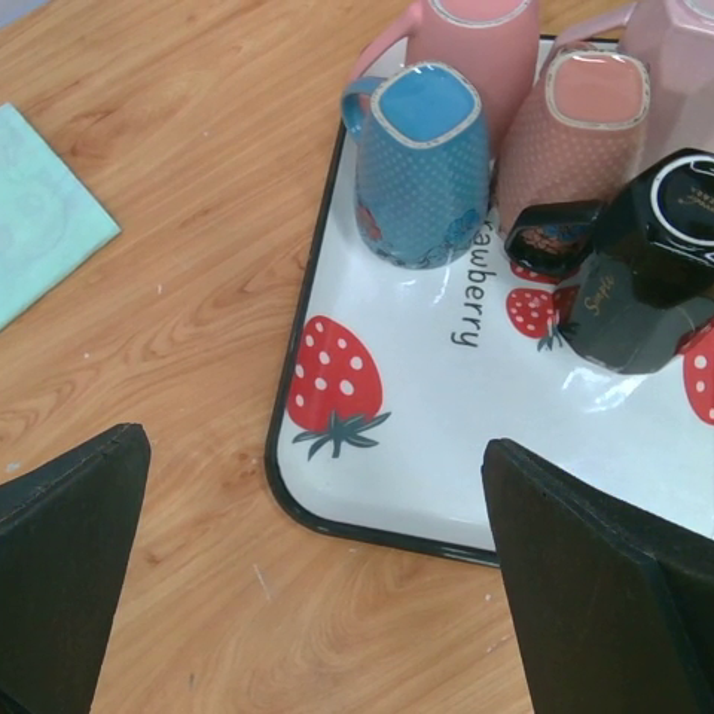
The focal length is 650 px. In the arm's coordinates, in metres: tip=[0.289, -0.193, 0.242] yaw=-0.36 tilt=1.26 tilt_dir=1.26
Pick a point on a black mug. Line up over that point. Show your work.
Black mug: pixel (683, 231)
Going straight down, the gripper lands at: (366, 544)
Error right in the image ≈ 0.145 m
Error up in the image ≈ 0.121 m
Image right, in the arm's axes = (cos(yaw), sin(yaw)) = (cos(-0.36), sin(-0.36)) = (0.936, -0.352)
Image up, in the arm's axes = (-sin(yaw), cos(yaw)) = (0.352, 0.936)
Move = error right × image right + error up × image up = 0.145 × (0.936, -0.352) + 0.121 × (0.352, 0.936) = (0.178, 0.062) m
Goal = tip + move = (0.289, -0.193) + (0.178, 0.062) = (0.467, -0.131) m
Length of the move = √(0.178² + 0.062²) = 0.188 m
Already lined up (within 0.02 m)? 0.188 ≥ 0.02, so no
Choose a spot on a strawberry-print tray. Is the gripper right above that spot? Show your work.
Strawberry-print tray: pixel (420, 378)
Going straight down, the gripper lands at: (366, 544)
Error right in the image ≈ 0.032 m
Error up in the image ≈ 0.097 m
Image right, in the arm's axes = (cos(yaw), sin(yaw)) = (cos(-0.36), sin(-0.36)) = (0.936, -0.352)
Image up, in the arm's axes = (-sin(yaw), cos(yaw)) = (0.352, 0.936)
Move = error right × image right + error up × image up = 0.032 × (0.936, -0.352) + 0.097 × (0.352, 0.936) = (0.064, 0.080) m
Goal = tip + move = (0.289, -0.193) + (0.064, 0.080) = (0.353, -0.113) m
Length of the move = √(0.064² + 0.080²) = 0.102 m
Lined up (within 0.02 m)? 0.102 ≥ 0.02, so no
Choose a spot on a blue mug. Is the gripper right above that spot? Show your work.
Blue mug: pixel (420, 133)
Going straight down, the gripper lands at: (366, 544)
Error right in the image ≈ 0.034 m
Error up in the image ≈ 0.187 m
Image right, in the arm's axes = (cos(yaw), sin(yaw)) = (cos(-0.36), sin(-0.36)) = (0.936, -0.352)
Image up, in the arm's axes = (-sin(yaw), cos(yaw)) = (0.352, 0.936)
Move = error right × image right + error up × image up = 0.034 × (0.936, -0.352) + 0.187 × (0.352, 0.936) = (0.098, 0.163) m
Goal = tip + move = (0.289, -0.193) + (0.098, 0.163) = (0.387, -0.030) m
Length of the move = √(0.098² + 0.163²) = 0.190 m
Lined up (within 0.02 m)? 0.190 ≥ 0.02, so no
